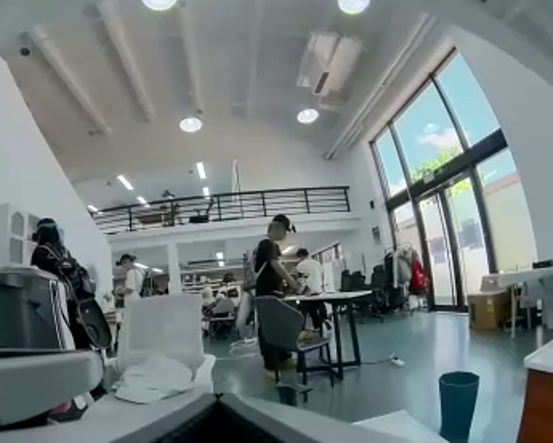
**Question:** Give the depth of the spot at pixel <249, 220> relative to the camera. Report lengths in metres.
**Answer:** 6.35 meters.

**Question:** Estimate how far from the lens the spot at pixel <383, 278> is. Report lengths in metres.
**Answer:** 4.93 meters.

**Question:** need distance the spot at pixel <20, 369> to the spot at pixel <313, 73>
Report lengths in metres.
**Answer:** 5.61 meters.

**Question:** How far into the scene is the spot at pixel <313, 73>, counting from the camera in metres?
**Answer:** 4.71 meters.

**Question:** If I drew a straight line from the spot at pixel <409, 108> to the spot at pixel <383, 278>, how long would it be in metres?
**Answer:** 3.53 meters.

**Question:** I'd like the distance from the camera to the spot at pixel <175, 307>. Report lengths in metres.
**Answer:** 1.06 meters.

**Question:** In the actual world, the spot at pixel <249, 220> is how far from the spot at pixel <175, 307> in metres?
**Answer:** 5.31 meters.

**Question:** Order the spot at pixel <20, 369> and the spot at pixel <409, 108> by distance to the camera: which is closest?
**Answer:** The spot at pixel <20, 369>.

